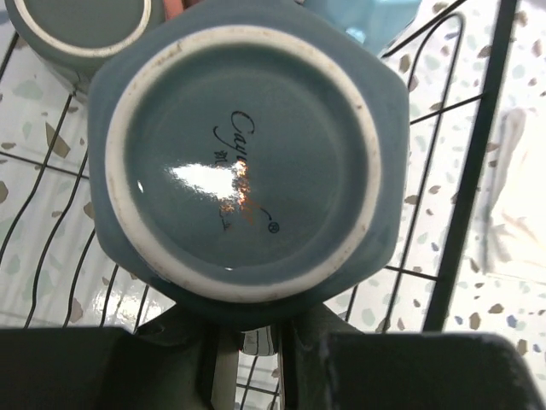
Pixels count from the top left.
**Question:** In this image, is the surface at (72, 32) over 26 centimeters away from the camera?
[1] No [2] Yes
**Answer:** [1] No

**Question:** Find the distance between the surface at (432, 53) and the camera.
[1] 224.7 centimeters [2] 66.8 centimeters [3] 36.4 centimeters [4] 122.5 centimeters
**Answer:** [3] 36.4 centimeters

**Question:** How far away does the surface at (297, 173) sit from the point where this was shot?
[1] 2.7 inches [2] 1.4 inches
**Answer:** [1] 2.7 inches

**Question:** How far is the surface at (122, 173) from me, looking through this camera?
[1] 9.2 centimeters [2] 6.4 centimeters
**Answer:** [2] 6.4 centimeters

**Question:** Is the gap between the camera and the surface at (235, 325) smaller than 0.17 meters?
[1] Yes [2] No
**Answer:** [1] Yes

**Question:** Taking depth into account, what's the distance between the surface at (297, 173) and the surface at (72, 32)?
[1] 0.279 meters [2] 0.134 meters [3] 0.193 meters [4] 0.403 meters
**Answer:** [3] 0.193 meters

